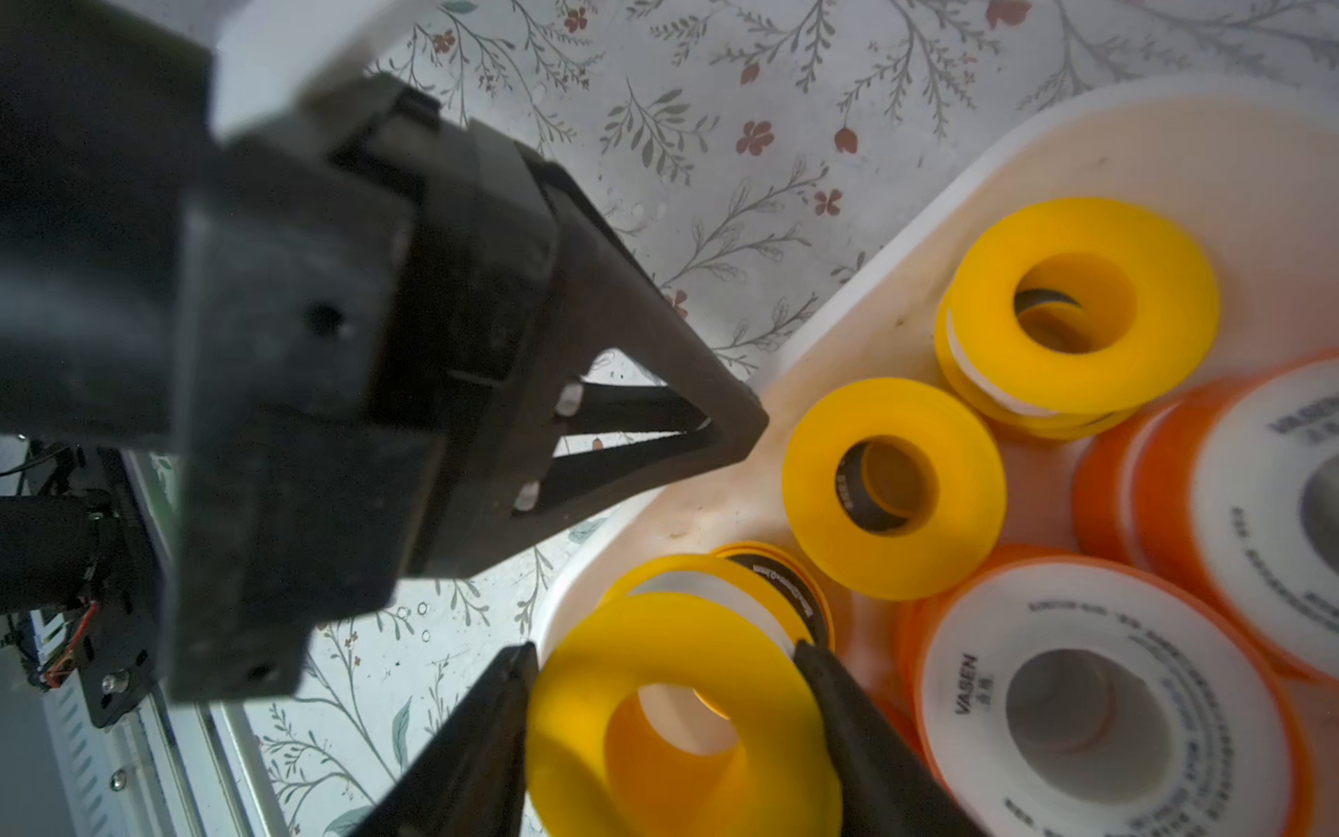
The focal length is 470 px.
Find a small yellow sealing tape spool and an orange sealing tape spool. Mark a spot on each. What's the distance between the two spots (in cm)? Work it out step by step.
Small yellow sealing tape spool: pixel (1095, 251), depth ≈ 12.7 cm
Orange sealing tape spool: pixel (1104, 713), depth ≈ 12.5 cm
Difference across the image ≈ 11.6 cm
Depth difference = 12.7 - 12.5 = 0.2 cm
Total distance = sqrt(difference across the image^2 + depth difference^2) = sqrt(11.6^2 + 0.2^2) = 11.6 cm
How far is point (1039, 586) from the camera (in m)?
0.116
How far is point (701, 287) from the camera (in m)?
0.214
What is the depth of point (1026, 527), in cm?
15.7
